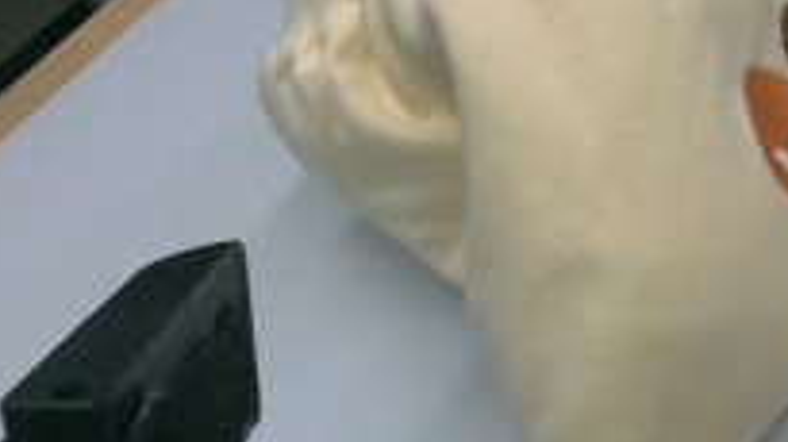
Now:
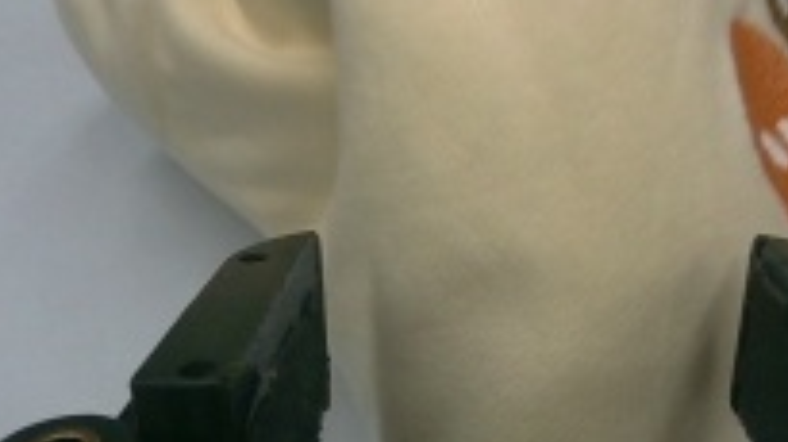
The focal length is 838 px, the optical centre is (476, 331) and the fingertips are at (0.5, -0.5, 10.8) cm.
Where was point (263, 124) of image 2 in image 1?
[415, 176]
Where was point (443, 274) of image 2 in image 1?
[542, 270]
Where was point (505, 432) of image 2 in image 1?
[592, 381]
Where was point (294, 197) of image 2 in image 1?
[441, 228]
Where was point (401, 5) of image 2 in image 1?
[500, 92]
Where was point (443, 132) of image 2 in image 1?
[535, 174]
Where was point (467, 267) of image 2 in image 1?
[557, 264]
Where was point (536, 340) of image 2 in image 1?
[608, 312]
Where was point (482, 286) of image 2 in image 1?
[569, 276]
